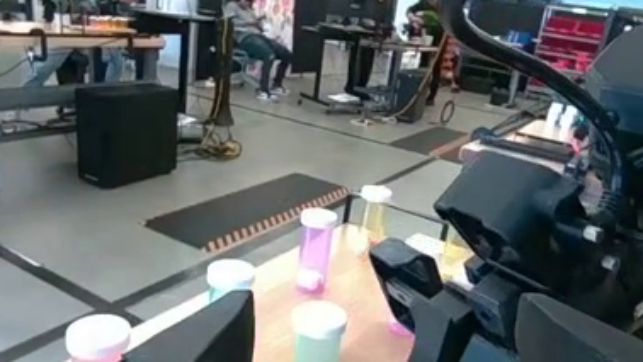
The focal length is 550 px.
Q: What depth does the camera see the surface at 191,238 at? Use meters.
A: 2.80m from the camera.
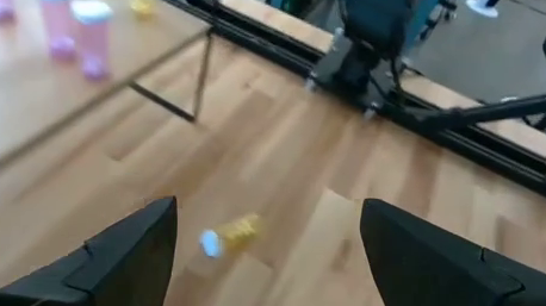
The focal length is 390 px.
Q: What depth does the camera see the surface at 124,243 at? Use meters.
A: 0.07m from the camera.
